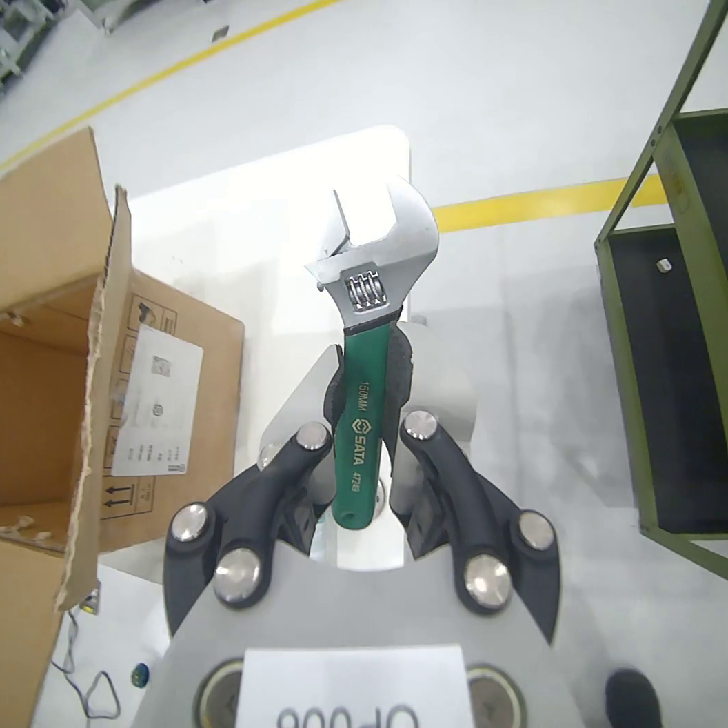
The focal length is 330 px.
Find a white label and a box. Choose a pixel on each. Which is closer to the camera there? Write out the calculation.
White label: pixel (164, 380), depth ≈ 30.6 cm
Box: pixel (35, 382), depth ≈ 43.2 cm
Comparison: 30.6 < 43.2
Closer to the camera: white label
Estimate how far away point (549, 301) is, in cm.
90.0
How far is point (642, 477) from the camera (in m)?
0.63
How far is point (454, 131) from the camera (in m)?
1.13
